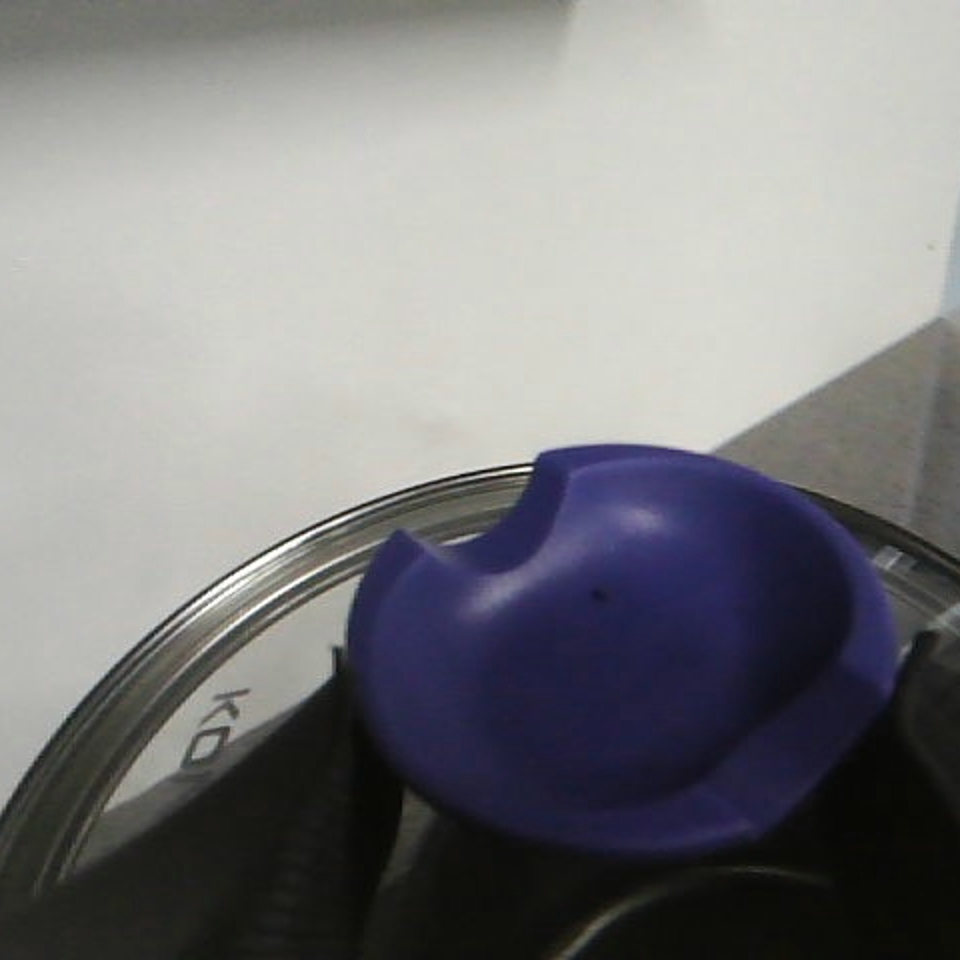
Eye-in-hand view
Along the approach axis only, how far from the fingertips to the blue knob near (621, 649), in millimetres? 9
